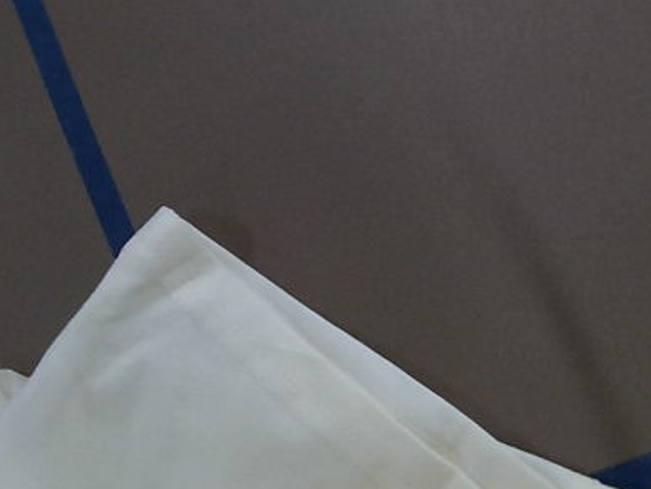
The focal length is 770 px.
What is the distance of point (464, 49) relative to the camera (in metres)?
0.251

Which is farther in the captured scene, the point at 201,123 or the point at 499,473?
the point at 201,123

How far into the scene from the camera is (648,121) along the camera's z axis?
0.799ft

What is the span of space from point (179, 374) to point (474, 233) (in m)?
0.102

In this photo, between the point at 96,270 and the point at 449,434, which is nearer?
the point at 449,434

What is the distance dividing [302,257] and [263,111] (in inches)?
1.97

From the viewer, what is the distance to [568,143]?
245 millimetres

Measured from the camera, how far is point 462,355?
0.797ft

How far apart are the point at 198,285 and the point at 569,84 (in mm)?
131

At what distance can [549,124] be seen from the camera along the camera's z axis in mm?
246

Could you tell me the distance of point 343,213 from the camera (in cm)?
25.0

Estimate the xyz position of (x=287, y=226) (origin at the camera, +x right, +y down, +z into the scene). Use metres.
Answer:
(-0.013, -0.006, 0.252)

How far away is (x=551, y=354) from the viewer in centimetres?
24.1

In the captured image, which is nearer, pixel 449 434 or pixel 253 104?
pixel 449 434

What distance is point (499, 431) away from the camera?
0.240 meters

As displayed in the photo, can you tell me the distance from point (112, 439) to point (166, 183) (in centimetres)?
8.6

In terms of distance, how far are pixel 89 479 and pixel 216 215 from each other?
0.310 ft

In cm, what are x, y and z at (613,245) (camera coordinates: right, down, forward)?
(8.6, 0.0, 24.2)

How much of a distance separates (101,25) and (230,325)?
114 mm

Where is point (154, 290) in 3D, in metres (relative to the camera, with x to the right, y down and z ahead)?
(-0.054, 0.015, 0.241)

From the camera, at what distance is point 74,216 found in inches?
10.21
